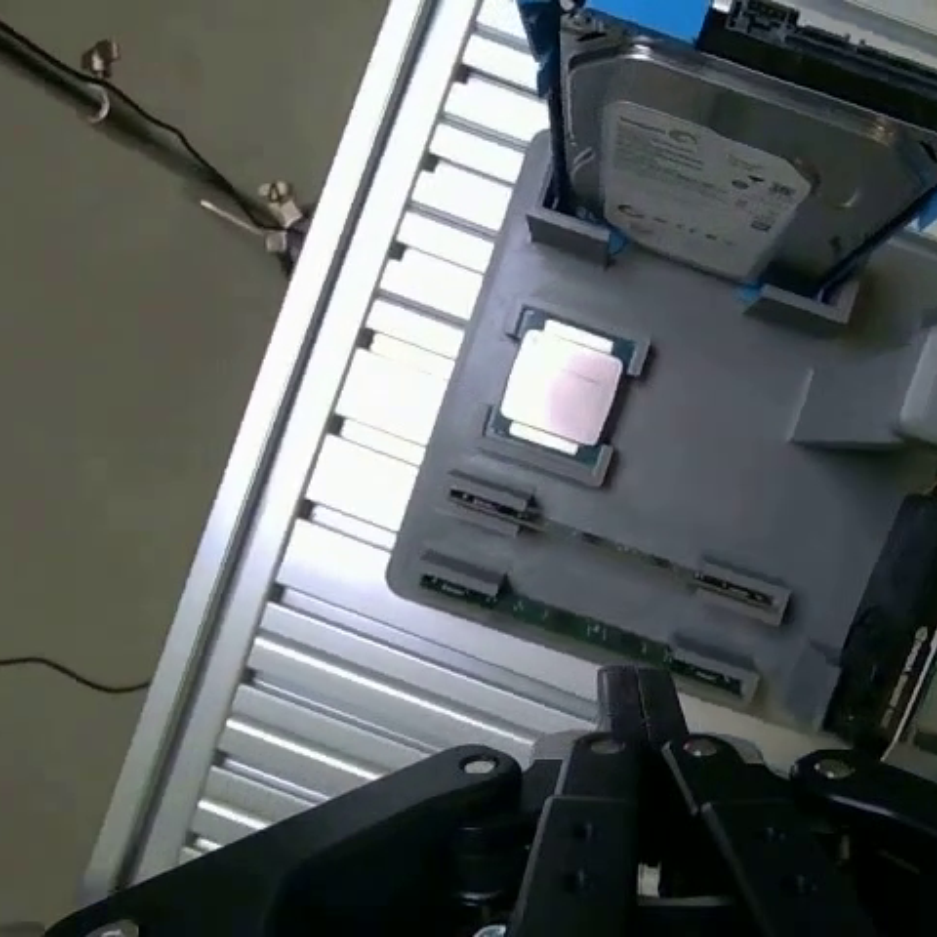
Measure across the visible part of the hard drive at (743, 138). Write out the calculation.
Physical size ≈ 9.9 cm
Endpoints: (563, 75), (924, 201)
Size in pixels = √((924 − 563)² + (201 − 75)²) = 382 px
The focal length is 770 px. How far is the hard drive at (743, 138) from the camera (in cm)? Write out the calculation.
Depth = focal length × physical size ÷ size in pixels = 770 × 9.9 ÷ 382 = 20.0 cm
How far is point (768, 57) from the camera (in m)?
0.171
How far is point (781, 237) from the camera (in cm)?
25.2
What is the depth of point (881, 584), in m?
0.289
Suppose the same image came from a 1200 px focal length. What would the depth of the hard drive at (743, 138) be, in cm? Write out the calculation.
Depth = focal length × physical size ÷ size in pixels = 1200 × 9.9 ÷ 382 = 31.1 cm
